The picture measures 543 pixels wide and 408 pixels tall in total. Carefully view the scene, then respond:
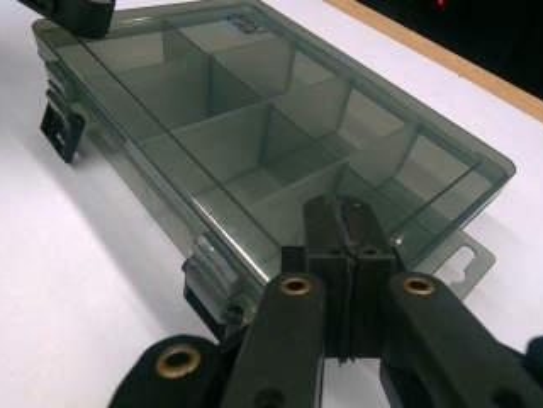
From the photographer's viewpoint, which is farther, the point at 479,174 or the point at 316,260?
the point at 479,174

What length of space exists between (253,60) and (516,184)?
0.185 meters

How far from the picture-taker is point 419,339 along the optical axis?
56mm

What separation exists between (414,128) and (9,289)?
0.187m

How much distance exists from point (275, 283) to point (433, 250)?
3.22 inches

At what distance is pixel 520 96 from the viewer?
0.360 meters

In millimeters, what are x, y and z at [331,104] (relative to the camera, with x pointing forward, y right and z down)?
(210, 35, -57)

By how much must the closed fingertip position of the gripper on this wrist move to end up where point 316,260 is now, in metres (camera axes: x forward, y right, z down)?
(-0.034, -0.008, 0.005)

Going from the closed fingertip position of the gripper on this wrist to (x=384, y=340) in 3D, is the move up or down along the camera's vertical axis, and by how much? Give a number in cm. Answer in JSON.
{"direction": "down", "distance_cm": 2.1}

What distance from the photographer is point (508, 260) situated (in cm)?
18.3

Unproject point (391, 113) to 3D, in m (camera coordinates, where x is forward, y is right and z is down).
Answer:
(0.198, 0.066, -0.050)

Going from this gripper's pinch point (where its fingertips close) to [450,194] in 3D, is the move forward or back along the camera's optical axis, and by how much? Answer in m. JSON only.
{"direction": "forward", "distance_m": 0.032}

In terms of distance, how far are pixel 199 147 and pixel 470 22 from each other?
1.750 metres

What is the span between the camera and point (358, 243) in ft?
0.267

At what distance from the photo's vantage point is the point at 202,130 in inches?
6.17

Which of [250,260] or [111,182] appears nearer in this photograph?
[250,260]

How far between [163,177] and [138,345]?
60mm

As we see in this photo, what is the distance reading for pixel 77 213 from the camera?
16.9cm

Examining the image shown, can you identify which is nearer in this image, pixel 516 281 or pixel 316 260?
pixel 316 260

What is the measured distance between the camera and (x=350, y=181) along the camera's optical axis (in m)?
0.149

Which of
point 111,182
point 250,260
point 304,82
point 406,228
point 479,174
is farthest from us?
point 304,82

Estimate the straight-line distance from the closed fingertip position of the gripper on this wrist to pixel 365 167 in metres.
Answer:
0.056

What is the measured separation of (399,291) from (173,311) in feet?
0.332

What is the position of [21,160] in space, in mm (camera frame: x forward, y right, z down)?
(186, -119, -21)

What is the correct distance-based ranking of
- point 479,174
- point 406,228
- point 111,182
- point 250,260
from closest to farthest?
point 250,260 < point 406,228 < point 479,174 < point 111,182

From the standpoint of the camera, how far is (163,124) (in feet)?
0.465

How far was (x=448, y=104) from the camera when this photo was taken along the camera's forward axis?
28.4 cm
